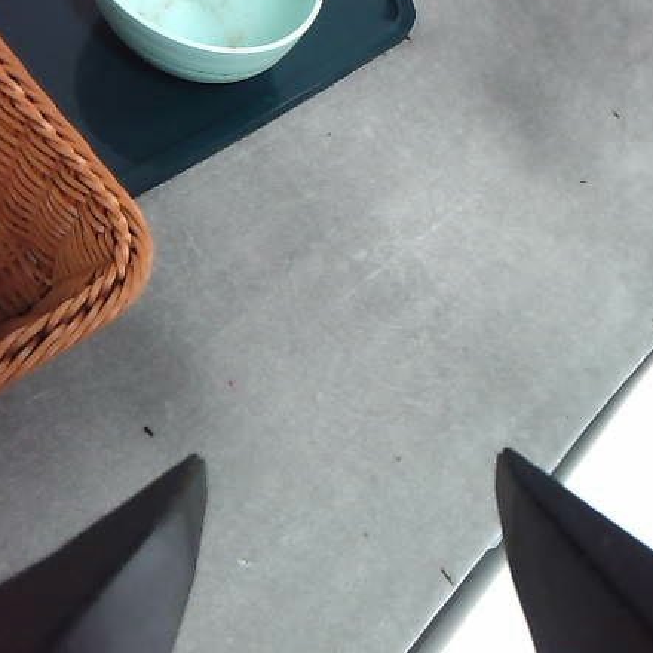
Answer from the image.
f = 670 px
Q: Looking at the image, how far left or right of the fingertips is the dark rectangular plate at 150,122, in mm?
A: 108 mm to the left or so.
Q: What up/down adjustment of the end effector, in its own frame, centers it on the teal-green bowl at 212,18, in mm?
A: Move the gripper 92 mm up.
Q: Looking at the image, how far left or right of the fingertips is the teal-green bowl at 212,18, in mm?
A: 83 mm to the left or so.
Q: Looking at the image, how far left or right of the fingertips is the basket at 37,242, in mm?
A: 141 mm to the left or so.
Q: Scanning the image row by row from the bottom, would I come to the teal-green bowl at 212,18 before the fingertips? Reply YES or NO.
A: NO.
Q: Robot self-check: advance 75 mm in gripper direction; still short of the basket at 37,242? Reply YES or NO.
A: YES
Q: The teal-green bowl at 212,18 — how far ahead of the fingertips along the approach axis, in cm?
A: Around 32.3 cm to go.
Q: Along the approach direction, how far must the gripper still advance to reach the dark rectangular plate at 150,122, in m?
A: Approx. 0.264 m.
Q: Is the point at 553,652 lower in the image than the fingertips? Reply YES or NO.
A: YES.
